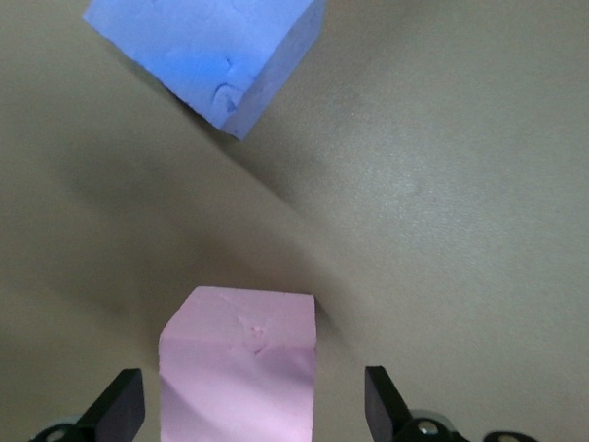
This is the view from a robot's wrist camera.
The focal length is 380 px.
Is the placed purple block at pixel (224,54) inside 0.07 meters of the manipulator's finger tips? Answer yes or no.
no

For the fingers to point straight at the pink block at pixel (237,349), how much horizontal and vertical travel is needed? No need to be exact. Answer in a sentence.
Shift 0.01 meters left and 0.02 meters up.

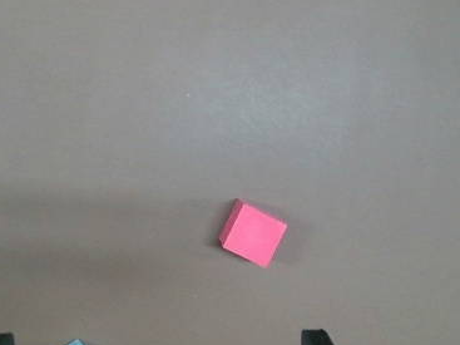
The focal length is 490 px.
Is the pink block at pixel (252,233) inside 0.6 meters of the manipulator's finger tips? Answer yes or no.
yes

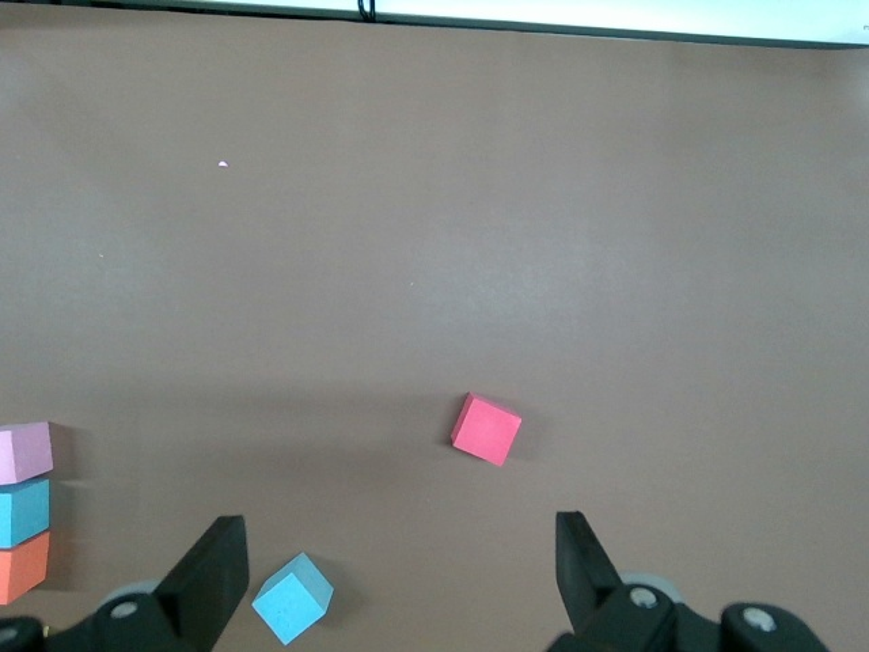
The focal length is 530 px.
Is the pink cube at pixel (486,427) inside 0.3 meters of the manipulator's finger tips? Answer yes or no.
no

